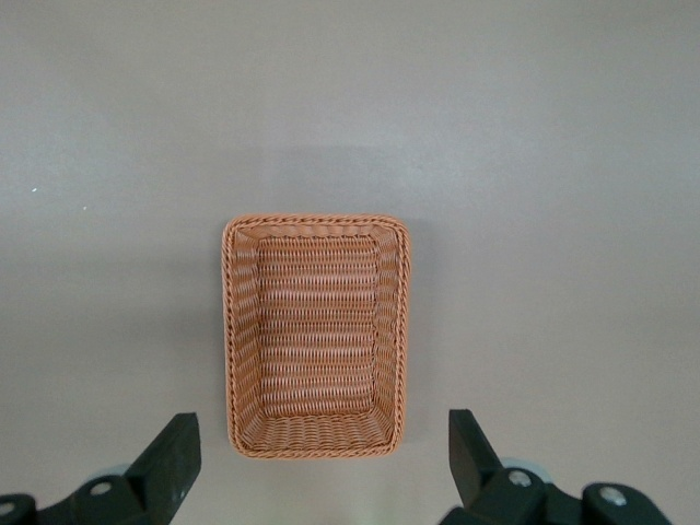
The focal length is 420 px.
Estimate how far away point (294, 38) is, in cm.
56.8
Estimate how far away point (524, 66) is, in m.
0.583
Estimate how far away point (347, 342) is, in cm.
62.8
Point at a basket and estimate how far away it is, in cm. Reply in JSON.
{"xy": [317, 283], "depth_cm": 61.4}
